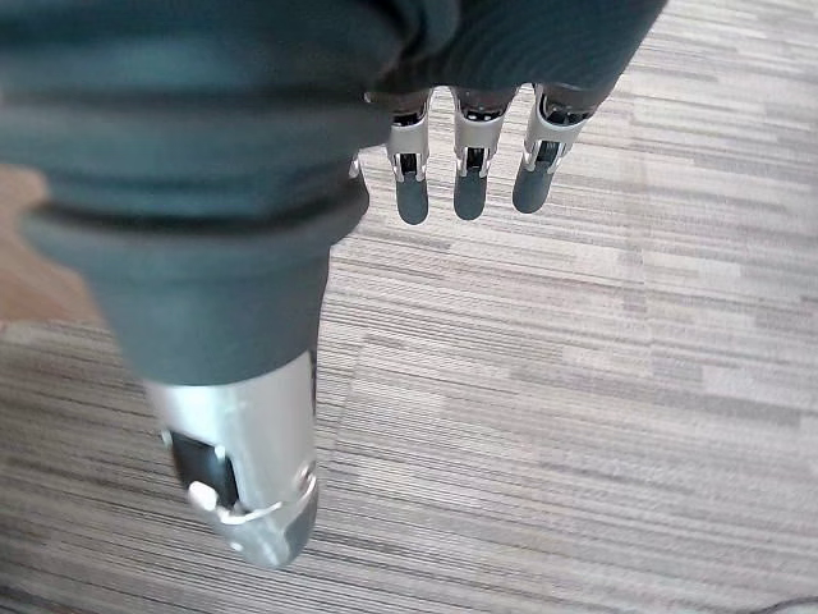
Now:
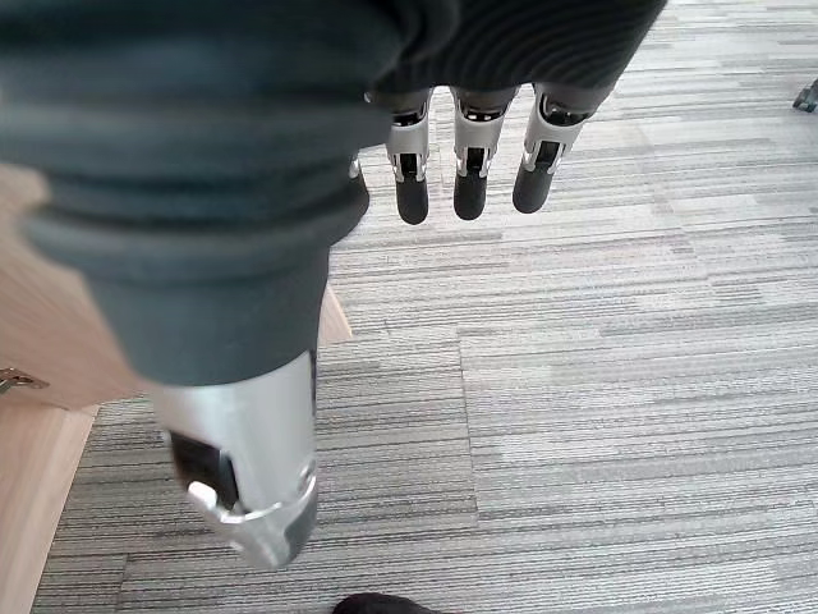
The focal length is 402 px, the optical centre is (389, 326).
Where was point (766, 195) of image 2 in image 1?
[756, 269]
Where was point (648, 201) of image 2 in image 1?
[619, 245]
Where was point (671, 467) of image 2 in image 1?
[529, 538]
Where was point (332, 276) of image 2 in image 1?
hidden
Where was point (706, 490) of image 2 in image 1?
[557, 573]
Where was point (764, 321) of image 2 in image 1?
[695, 408]
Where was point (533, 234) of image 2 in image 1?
[483, 252]
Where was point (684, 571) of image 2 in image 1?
out of view
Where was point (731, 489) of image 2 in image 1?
[586, 580]
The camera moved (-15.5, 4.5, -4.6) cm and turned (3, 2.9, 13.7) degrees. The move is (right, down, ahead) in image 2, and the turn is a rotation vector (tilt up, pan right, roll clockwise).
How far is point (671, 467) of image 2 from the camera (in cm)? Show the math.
Match in image 1: (529, 538)
Lens distortion: small
Corrected for the turn = (529, 538) rotated by (-3, -2.9, -13.7) degrees = (559, 523)
Parallax in x = 559 − 671 = -112 px
Pixels from centre = 559 − 389 = 170 px
Depth = (focal length × move right − pixels from centre × move ahead) / parallax = (402 × (-15.5) − 170 × (-4.6)) / (-112) = (-6231 − (-782)) / (-112) = -5449 / (-112) = 48.7 cm
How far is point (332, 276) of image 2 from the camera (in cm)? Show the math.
Match in image 1: hidden, so can't triangulate
Estimated depth ≈ 65.9 cm
